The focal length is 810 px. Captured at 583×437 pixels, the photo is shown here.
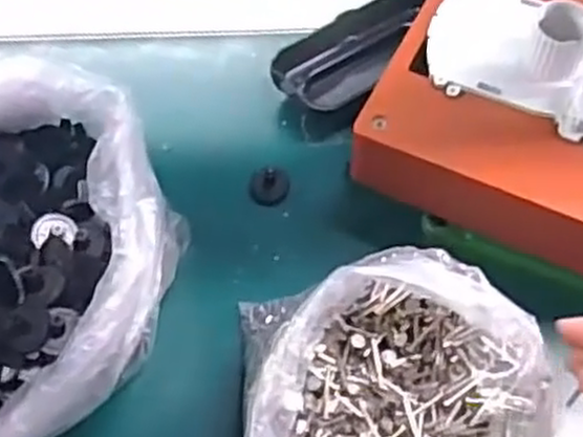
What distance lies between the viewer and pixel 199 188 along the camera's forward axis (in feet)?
1.395

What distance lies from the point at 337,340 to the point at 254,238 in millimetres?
124

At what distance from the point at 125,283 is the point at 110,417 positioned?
2.95 inches

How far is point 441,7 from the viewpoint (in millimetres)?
384

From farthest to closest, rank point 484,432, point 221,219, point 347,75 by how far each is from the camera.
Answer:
point 347,75 > point 221,219 > point 484,432

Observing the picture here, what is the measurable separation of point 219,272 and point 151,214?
6.6 centimetres

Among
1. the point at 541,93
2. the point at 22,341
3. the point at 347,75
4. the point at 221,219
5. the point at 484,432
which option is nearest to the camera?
the point at 484,432

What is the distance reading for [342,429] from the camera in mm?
290

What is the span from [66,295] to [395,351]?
0.453 feet

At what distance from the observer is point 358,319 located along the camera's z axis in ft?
0.986

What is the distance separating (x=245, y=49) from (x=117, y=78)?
77 millimetres

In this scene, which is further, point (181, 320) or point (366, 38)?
point (366, 38)

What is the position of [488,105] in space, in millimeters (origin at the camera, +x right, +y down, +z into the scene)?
(88, -51, 363)

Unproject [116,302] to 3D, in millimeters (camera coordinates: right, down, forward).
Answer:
(-71, 34, 328)

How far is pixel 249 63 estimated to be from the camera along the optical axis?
0.470 m

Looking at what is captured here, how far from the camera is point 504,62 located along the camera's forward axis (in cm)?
36.9

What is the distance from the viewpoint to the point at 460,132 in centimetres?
35.7

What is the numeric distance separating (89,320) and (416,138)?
16.0 cm

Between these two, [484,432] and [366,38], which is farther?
[366,38]

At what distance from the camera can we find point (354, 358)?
0.980 feet

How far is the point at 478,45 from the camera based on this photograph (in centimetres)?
37.3

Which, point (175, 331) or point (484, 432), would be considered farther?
point (175, 331)

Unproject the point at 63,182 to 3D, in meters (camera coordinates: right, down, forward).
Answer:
(-0.107, -0.017, 0.376)
